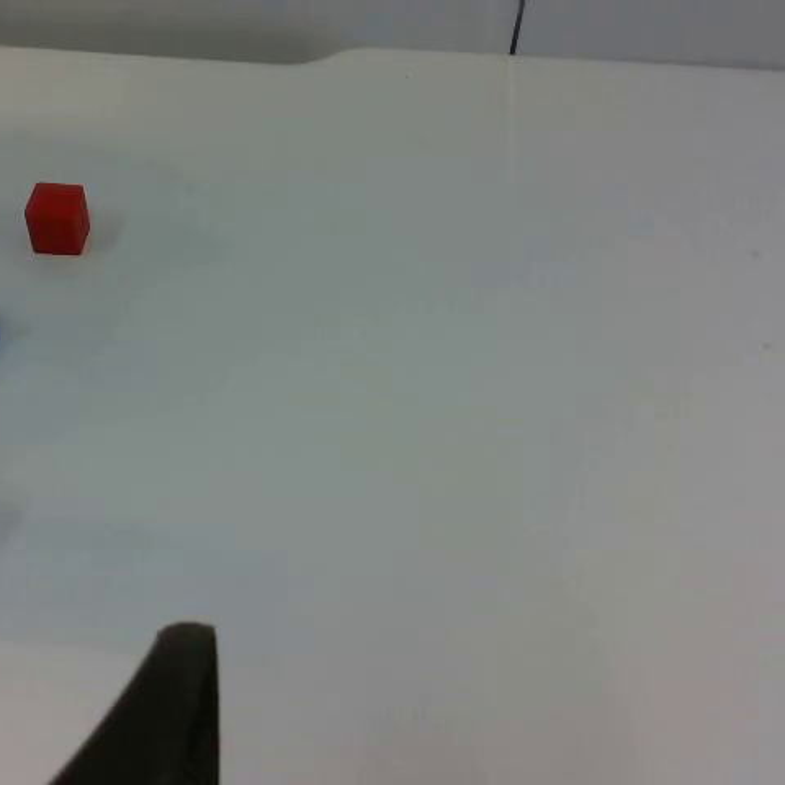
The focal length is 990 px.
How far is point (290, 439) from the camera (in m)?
0.500
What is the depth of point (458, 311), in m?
0.559
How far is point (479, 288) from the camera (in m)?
0.571
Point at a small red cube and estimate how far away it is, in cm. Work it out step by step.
Location: (56, 211)
Edge pixels: (57, 183), (57, 254)
Apparent span = 254 − 183 = 71 px
Physical span ≈ 4.0 cm
Distance = focal length × physical span / apparent span = 990 × 4.0 / 71 = 55.8 cm
